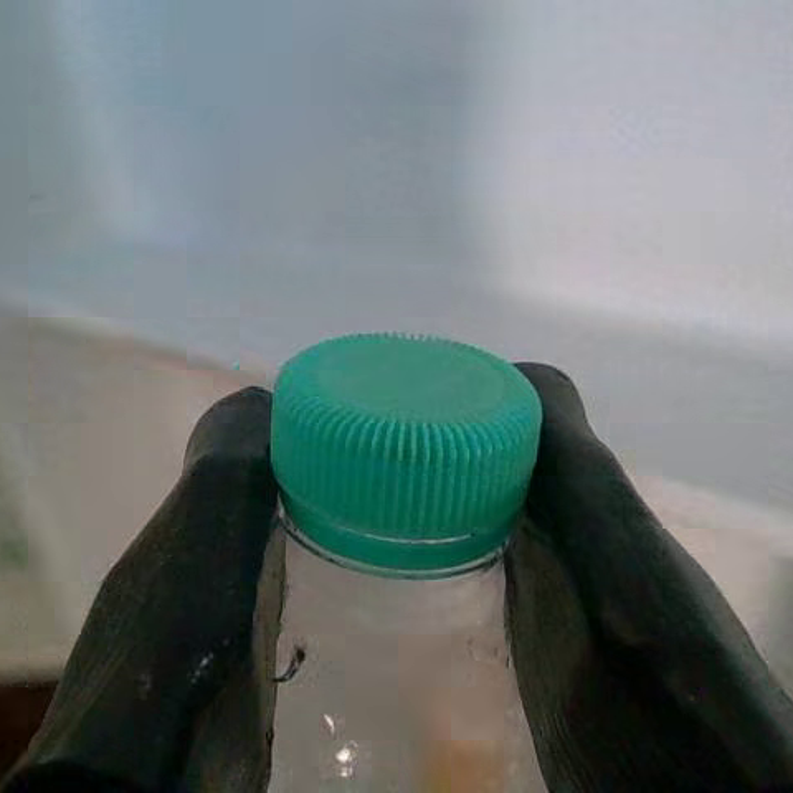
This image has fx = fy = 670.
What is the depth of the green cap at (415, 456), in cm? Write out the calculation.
True size ≈ 2.8 cm
Endpoints: (270, 444), (532, 467)
Size in pixels = √((532 - 270)² + (467 - 444)²) = 263 px
Depth = focal length · true size / size in pixels = 670 · 2.8 / 263 = 7.1 cm
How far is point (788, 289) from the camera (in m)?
0.136
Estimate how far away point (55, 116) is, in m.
0.210
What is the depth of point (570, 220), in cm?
16.0
